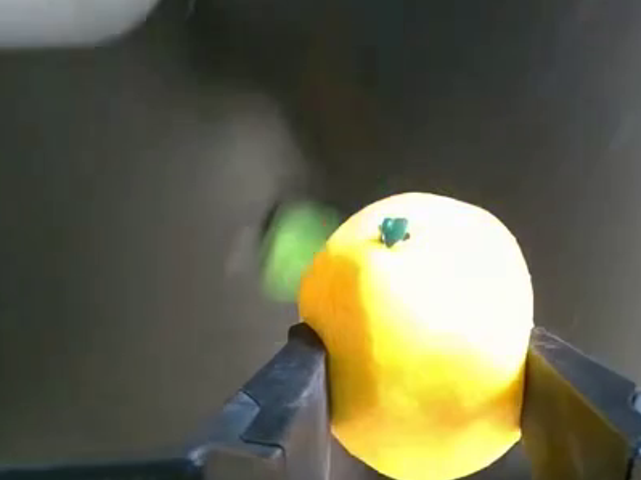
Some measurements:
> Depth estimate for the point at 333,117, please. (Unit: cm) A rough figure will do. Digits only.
22
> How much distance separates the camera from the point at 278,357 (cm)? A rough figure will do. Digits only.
9
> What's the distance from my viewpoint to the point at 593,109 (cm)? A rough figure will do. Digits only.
23
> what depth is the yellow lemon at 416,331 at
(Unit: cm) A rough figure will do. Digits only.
8
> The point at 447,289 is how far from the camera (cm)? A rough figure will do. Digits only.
8
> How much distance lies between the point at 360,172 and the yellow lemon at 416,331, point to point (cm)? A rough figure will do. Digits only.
15
